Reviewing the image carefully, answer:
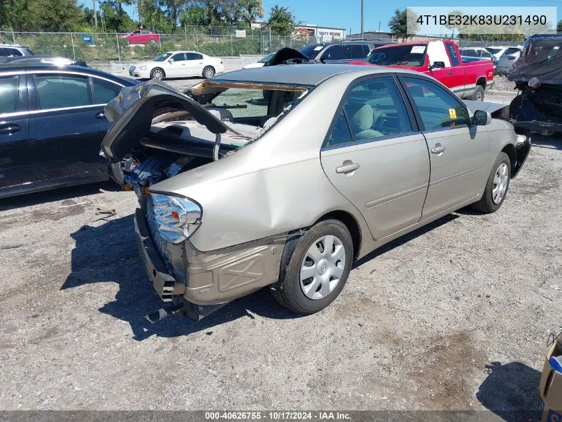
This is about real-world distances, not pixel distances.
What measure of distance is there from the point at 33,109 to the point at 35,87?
11.2 inches

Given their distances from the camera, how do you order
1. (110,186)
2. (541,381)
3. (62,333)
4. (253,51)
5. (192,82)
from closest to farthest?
(541,381) → (62,333) → (110,186) → (192,82) → (253,51)

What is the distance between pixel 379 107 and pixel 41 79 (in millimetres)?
4192

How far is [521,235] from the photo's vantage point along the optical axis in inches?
193

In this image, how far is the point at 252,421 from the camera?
8.52 feet

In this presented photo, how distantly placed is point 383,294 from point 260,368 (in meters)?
1.30

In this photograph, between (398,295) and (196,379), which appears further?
(398,295)

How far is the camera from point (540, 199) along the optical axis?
6.03 metres

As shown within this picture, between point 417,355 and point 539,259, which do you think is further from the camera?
point 539,259

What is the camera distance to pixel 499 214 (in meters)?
5.47

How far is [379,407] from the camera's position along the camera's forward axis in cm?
267

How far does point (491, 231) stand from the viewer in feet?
16.4

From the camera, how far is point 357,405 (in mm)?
2691

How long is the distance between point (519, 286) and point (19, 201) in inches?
228

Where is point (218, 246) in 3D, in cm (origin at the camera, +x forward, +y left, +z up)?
(281, 37, -21)

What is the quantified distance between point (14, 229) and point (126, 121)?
2916 mm

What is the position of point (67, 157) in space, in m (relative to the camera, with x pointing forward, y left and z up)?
(5.70, 2.56, 0.64)

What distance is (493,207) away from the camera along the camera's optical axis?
5.37m

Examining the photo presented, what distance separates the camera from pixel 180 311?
3063mm

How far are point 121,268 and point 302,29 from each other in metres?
64.6

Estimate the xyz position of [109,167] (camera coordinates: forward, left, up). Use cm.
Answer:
(429, 155, 39)

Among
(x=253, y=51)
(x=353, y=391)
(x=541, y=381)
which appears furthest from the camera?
(x=253, y=51)

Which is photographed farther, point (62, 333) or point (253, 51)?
point (253, 51)
